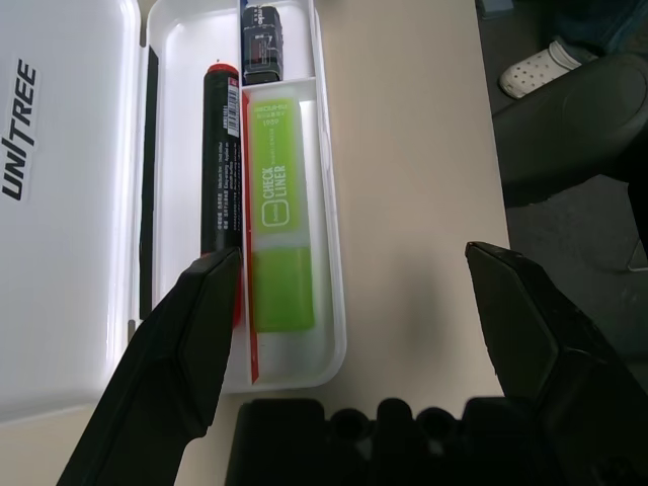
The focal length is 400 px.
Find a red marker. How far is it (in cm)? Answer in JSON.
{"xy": [221, 162], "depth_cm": 17.5}
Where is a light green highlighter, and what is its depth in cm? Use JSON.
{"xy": [280, 232], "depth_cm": 16.7}
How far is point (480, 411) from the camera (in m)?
0.063
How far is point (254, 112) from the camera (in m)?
0.182
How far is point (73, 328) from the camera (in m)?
0.144
